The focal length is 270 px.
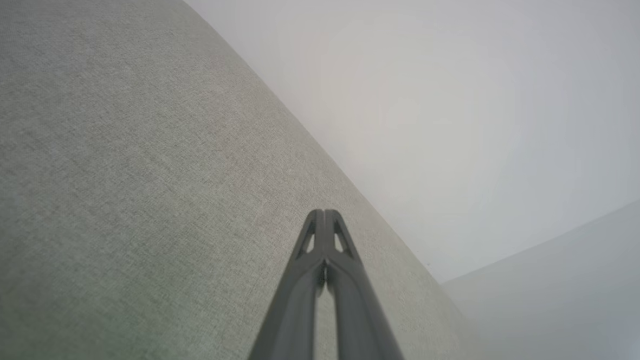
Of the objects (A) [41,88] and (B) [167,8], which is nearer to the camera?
(A) [41,88]

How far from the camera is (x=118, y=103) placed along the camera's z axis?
0.203 metres

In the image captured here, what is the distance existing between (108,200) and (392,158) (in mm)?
588

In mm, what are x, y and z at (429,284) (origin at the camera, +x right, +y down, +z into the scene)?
(198, 188, 476)

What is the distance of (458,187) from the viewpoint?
66.8 cm

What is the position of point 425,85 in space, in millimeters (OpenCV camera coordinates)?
(225, -202, 552)

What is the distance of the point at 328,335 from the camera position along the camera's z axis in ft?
0.744

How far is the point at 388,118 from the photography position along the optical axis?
23.96 inches

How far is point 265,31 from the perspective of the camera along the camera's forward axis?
1.836ft

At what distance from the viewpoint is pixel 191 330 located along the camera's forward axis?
16.1 cm

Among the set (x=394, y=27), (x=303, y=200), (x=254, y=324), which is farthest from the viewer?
(x=394, y=27)

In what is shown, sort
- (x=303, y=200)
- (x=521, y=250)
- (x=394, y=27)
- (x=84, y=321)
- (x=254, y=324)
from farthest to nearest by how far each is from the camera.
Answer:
(x=521, y=250)
(x=394, y=27)
(x=303, y=200)
(x=254, y=324)
(x=84, y=321)

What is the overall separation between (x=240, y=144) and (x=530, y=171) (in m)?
0.665

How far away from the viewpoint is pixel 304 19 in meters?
0.535

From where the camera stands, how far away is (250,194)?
25.1 centimetres

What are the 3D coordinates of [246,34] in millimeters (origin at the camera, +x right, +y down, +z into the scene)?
(-158, -315, 569)

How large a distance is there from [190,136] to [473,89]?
54.7 centimetres

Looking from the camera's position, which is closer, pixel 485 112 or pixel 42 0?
pixel 42 0

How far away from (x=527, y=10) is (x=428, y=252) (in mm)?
642

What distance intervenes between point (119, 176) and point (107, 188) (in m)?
0.012

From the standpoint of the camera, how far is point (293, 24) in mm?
544

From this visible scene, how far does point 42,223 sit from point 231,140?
0.537 feet
